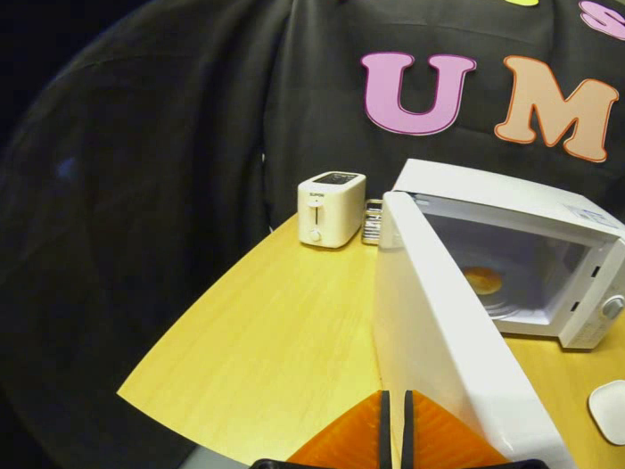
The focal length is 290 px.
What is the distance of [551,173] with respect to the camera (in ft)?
1.80

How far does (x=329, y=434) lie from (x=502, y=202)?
0.33 metres

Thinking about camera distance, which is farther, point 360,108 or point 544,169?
point 360,108

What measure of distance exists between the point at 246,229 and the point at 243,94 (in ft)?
1.64

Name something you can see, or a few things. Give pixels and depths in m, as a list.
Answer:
- wooden table [274, 331]: 0.421 m

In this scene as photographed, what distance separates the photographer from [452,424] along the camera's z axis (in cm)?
8.1

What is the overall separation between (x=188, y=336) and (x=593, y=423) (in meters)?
0.63

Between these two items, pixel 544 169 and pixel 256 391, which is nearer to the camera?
pixel 256 391

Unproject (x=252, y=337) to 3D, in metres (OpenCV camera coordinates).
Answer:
(-0.101, 0.172, 0.410)

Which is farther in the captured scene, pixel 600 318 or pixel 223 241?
pixel 223 241

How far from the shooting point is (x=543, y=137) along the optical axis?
52.2 centimetres

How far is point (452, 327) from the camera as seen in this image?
0.407 ft

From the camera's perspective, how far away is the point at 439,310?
0.453 ft

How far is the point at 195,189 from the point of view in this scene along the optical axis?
717 mm

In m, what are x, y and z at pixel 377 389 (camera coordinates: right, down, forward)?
(0.071, 0.223, 0.306)

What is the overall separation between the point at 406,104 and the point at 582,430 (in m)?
0.90

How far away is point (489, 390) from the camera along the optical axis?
8.4 centimetres

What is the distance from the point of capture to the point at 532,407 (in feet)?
0.22
